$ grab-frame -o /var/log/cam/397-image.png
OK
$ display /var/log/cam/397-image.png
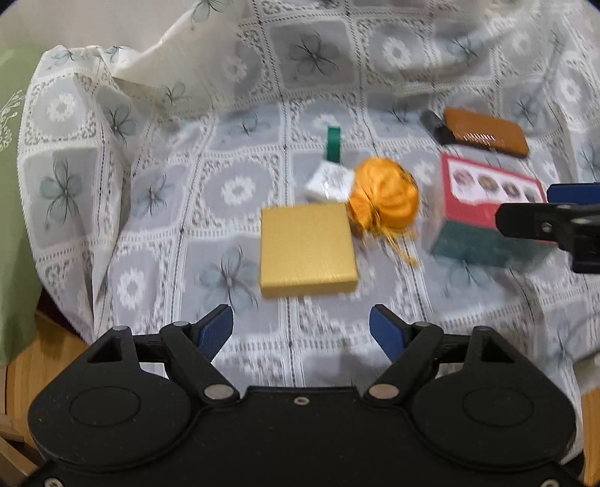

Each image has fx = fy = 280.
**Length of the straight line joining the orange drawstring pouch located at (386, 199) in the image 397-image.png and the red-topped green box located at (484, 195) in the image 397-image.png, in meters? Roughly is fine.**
approx. 0.10 m

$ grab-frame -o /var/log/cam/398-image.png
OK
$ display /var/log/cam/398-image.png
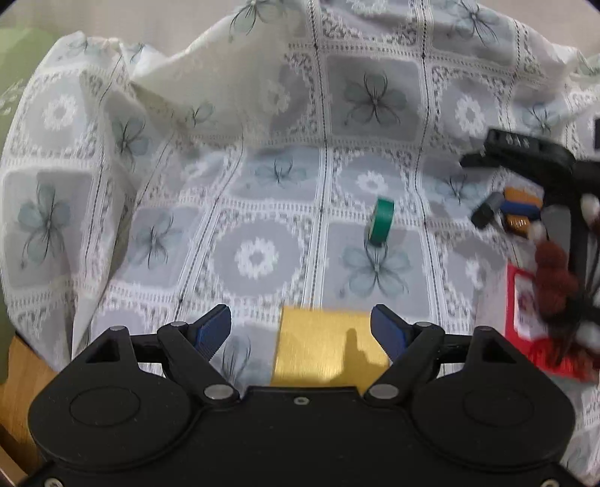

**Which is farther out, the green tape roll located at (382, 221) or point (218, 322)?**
the green tape roll located at (382, 221)

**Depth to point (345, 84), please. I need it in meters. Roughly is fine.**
approx. 0.28 m

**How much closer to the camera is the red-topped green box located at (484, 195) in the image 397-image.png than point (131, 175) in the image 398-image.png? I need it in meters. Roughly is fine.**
0.09 m

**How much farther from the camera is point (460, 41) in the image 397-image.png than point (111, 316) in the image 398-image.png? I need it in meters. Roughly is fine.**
0.07 m

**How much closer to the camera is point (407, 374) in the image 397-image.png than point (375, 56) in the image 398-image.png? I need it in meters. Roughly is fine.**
0.17 m

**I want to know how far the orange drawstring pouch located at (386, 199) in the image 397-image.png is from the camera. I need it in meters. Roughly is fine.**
approx. 0.26 m

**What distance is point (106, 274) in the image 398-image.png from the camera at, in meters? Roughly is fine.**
approx. 0.24 m

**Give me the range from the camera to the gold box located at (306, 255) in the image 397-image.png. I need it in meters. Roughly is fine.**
approx. 0.25 m

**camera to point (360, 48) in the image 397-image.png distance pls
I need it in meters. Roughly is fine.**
approx. 0.32 m

